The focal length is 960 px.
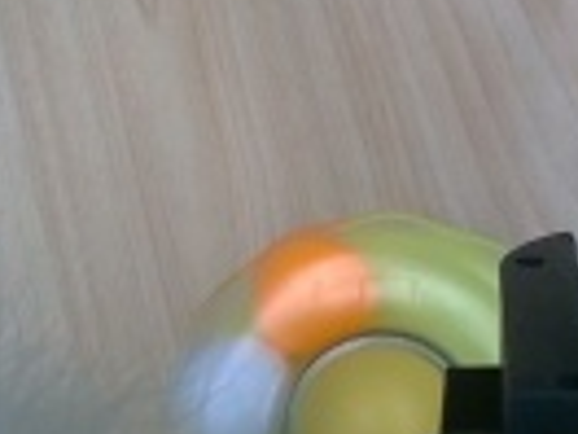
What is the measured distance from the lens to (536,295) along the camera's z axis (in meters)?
0.099

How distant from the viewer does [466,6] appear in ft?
0.988

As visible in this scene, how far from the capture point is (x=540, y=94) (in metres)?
0.295

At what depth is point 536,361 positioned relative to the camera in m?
0.084

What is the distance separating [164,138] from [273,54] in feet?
0.134

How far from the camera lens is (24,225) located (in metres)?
0.292

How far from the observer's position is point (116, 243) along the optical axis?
0.290 metres

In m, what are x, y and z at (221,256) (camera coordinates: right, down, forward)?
(-0.018, 0.012, 0.288)

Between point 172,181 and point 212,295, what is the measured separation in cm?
3.5

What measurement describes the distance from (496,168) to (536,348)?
8.31 inches

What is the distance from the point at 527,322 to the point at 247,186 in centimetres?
20.5

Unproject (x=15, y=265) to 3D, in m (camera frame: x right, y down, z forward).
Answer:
(-0.073, 0.014, 0.290)

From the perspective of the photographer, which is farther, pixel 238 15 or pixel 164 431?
pixel 238 15

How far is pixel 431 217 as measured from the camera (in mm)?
288

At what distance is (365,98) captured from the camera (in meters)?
0.296
